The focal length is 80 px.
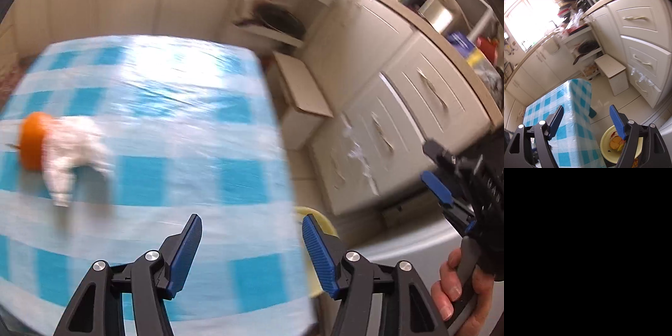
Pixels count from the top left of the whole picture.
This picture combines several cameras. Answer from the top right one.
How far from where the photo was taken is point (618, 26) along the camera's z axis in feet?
1.166

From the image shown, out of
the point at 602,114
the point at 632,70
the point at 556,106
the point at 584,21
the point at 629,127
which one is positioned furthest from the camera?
the point at 584,21

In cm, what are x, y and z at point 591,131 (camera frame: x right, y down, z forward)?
(2.2, 27.9, 41.5)

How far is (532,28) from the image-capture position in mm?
1011

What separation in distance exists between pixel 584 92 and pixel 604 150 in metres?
0.424

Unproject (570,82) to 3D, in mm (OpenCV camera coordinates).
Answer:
(-107, -8, 469)

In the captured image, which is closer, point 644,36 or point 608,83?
point 644,36

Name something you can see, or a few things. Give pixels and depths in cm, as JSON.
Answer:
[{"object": "pan", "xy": [588, 48], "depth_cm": 89.6}, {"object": "small white stool", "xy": [615, 73], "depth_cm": 58.5}, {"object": "yellow bin", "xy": [606, 152], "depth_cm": 27.9}]

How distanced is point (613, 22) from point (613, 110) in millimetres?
499

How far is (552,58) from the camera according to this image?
0.995m

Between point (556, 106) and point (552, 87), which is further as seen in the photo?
point (552, 87)

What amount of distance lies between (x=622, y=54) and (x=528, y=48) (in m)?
1.779

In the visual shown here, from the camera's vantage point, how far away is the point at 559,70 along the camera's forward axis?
113.4 centimetres

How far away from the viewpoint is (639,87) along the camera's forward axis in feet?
1.568

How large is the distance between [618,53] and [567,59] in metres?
0.735

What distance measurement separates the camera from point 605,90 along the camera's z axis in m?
0.856

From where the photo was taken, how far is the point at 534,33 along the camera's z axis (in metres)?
1.081

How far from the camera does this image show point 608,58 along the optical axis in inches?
30.16
